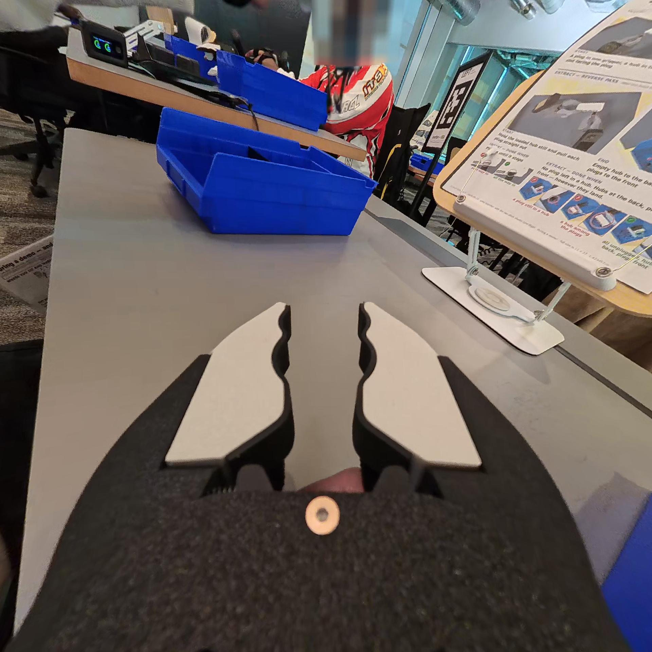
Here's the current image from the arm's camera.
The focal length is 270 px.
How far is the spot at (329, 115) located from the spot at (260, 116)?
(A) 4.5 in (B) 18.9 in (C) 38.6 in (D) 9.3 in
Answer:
(B)
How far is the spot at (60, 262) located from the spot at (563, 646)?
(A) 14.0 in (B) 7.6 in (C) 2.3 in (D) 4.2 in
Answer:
(A)
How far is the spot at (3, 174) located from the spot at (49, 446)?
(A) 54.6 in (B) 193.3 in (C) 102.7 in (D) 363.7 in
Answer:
(C)
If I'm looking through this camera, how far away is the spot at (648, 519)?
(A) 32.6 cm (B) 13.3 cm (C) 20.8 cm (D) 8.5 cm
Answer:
(C)
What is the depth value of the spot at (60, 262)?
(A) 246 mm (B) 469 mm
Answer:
(A)
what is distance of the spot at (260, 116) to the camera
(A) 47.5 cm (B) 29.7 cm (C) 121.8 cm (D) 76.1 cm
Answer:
(D)
